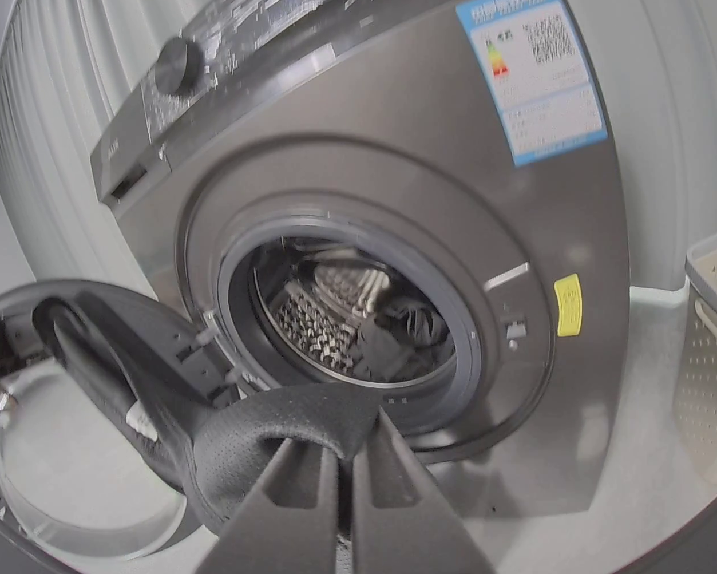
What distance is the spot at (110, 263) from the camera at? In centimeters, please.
Approx. 141.7 centimetres.
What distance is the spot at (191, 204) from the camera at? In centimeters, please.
Approx. 29.2 centimetres.
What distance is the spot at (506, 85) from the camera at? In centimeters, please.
Approx. 14.7 centimetres.
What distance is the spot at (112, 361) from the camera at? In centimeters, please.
Approx. 31.0 centimetres.
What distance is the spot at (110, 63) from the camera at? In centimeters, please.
Approx. 73.6 centimetres.
